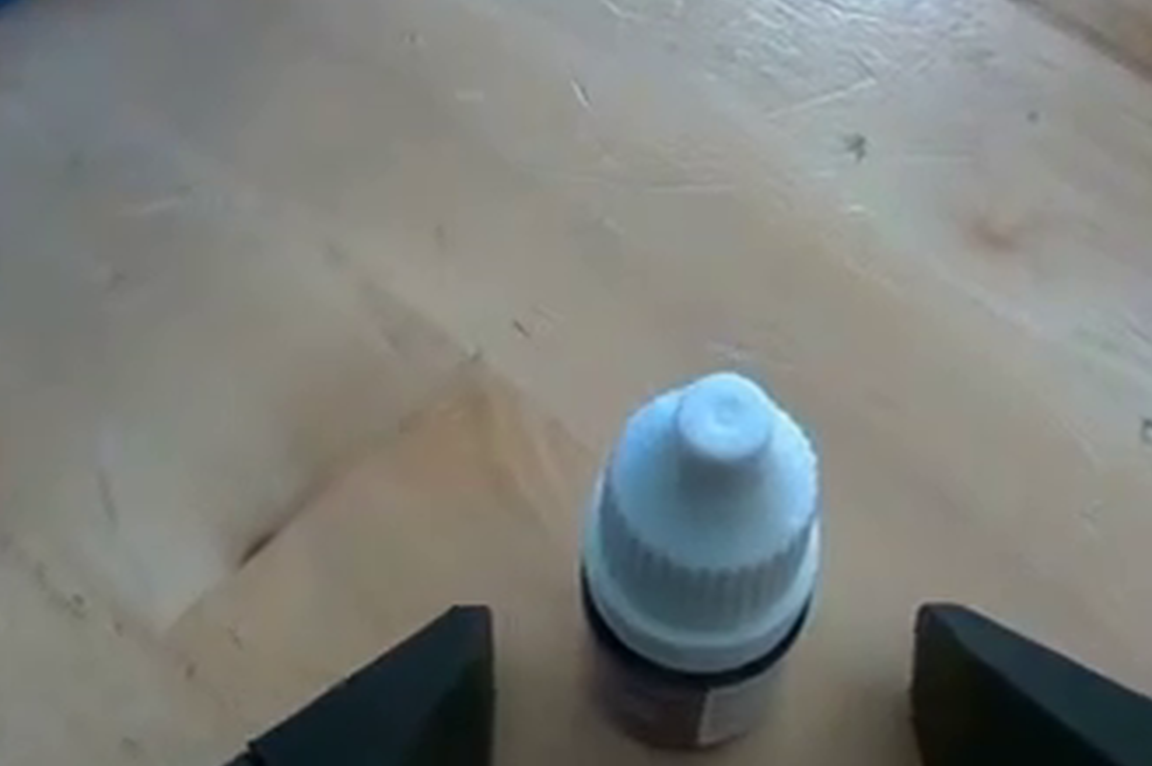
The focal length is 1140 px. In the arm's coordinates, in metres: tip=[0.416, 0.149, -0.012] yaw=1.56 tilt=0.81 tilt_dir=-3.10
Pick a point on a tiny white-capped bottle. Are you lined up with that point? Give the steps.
Tiny white-capped bottle: at (698, 561)
Spot straight below the gripper: (730, 670)
Error right in the picture ≈ -0.003 m
Error up in the picture ≈ -0.001 m
Picture right, in the arm's axes = (cos(yaw), sin(yaw)) = (cos(1.56), sin(1.56)) = (0.011, 1.000)
Picture up, in the arm's axes = (-sin(yaw), cos(yaw)) = (-1.000, 0.011)
Move = error right × picture right + error up × picture up = -0.003 × (0.011, 1.000) + (-0.001) × (-1.000, 0.011) = (0.001, -0.003) m
Target = tip + move = (0.416, 0.149) + (0.001, -0.003) = (0.417, 0.146) m
Distance to move = √(0.001² + (-0.003)²) = 0.003 m
Lined up (within 0.02 m)? 0.003 < 0.02, so yes
